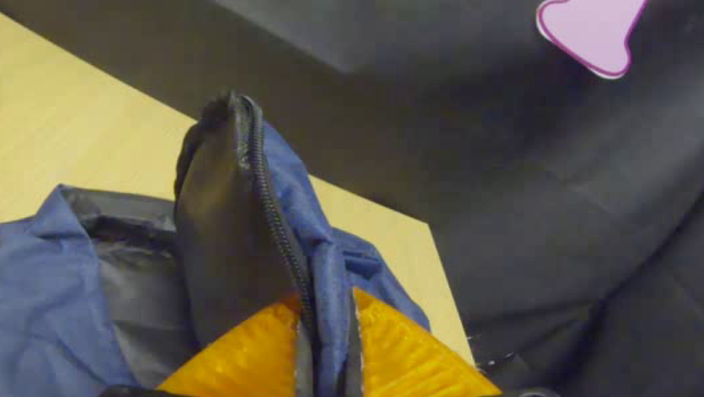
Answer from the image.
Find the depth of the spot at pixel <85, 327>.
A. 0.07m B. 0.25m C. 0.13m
B. 0.25m
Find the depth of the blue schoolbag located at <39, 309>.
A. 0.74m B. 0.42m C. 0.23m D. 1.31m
C. 0.23m
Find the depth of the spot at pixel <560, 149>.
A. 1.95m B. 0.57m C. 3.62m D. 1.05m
B. 0.57m
